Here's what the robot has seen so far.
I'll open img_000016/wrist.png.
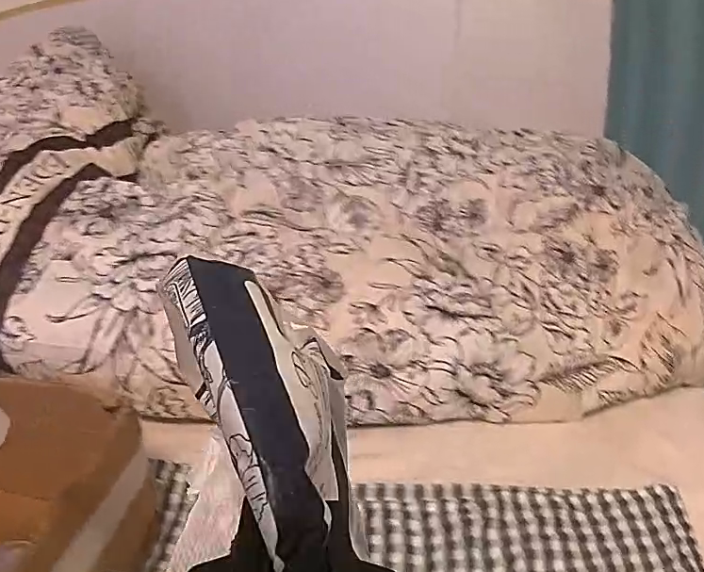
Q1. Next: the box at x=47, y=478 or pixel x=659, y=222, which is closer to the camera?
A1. the box at x=47, y=478

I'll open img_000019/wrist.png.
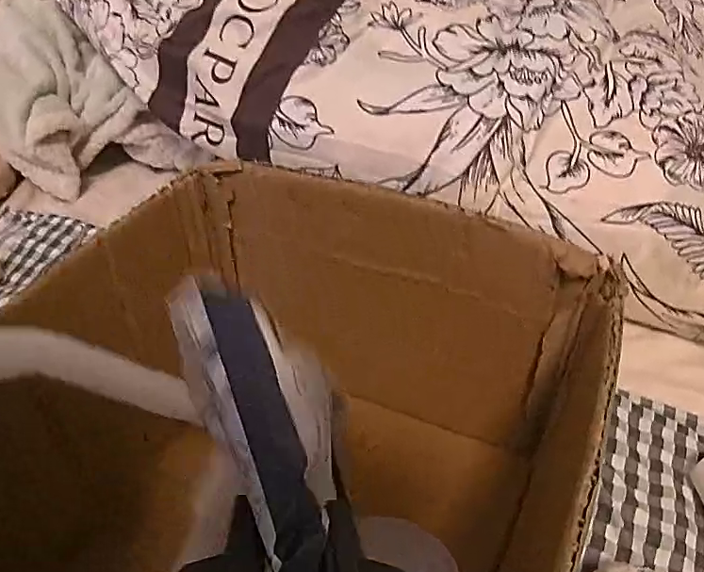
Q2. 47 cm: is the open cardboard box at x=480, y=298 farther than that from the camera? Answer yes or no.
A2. no

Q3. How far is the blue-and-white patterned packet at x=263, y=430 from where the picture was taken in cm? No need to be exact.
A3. 10 cm

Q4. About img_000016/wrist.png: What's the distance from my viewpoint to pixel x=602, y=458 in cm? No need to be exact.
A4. 58 cm

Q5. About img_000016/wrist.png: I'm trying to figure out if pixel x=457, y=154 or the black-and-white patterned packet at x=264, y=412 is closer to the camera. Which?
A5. the black-and-white patterned packet at x=264, y=412

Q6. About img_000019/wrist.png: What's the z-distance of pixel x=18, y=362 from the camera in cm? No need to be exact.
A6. 14 cm

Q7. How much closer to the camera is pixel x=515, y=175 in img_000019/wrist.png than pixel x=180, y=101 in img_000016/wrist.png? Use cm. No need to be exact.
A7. 88 cm

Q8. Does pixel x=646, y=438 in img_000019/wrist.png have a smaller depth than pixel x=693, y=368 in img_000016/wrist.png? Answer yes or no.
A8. yes

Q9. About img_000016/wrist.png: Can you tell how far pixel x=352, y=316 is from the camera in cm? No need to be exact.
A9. 64 cm

